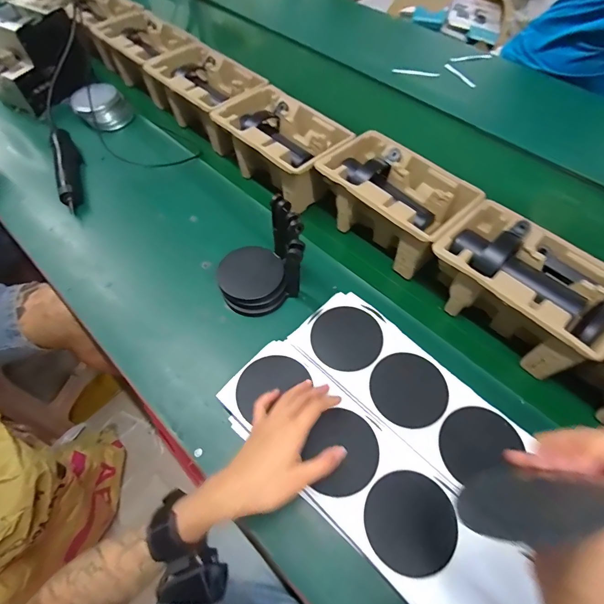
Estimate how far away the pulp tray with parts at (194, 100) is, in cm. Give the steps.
Opposite edges: (143, 67), (267, 82)
Actual size ≈ 26.1 cm
Size in pixels = √((267 - 143)² + (82 - 67)²) = 125 px
Focal length ≈ 360 px
Depth = focal length · actual size / size in pixels = 360 · 26.1 / 125 = 75.2 cm
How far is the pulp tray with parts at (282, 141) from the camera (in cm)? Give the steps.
Opposite edges: (210, 112), (325, 189)
Actual size ≈ 25.6 cm
Size in pixels = √((325 - 210)² + (189 - 112)²) = 138 px
Depth = focal length · actual size / size in pixels = 360 · 25.6 / 138 = 66.8 cm
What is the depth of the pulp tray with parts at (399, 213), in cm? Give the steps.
Opposite edges: (321, 155), (436, 239)
Actual size ≈ 23.5 cm
Size in pixels = √((436 - 321)² + (239 - 155)²) = 142 px
Depth = focal length · actual size / size in pixels = 360 · 23.5 / 142 = 59.6 cm
